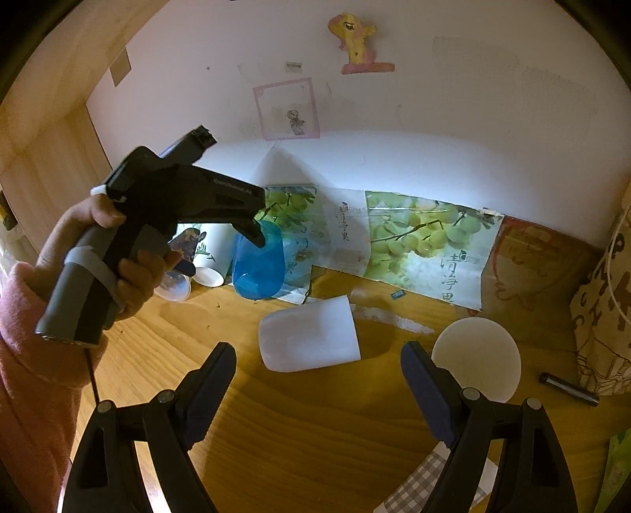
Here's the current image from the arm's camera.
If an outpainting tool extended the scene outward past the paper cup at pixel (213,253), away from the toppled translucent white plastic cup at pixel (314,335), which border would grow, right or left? Left.
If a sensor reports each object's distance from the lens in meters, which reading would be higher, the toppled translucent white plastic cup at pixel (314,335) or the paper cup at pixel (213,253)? The paper cup.
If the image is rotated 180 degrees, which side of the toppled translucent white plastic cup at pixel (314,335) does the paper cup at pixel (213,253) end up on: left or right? Right.
